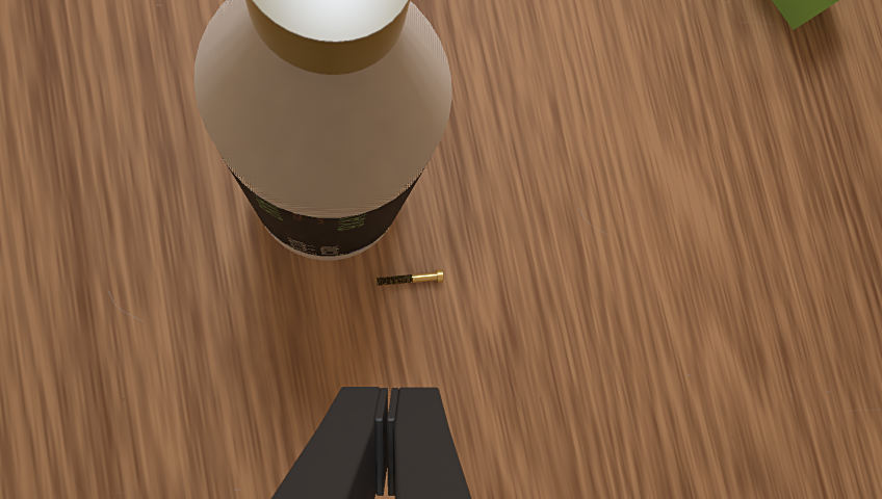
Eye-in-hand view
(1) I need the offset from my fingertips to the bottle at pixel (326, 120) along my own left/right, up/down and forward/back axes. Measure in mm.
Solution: left 12 mm, then up 71 mm, then forward 1 mm
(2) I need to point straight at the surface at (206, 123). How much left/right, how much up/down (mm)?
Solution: left 44 mm, then up 69 mm
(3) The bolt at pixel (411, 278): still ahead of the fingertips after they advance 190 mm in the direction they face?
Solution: no
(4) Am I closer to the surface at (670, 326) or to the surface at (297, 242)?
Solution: the surface at (297, 242)
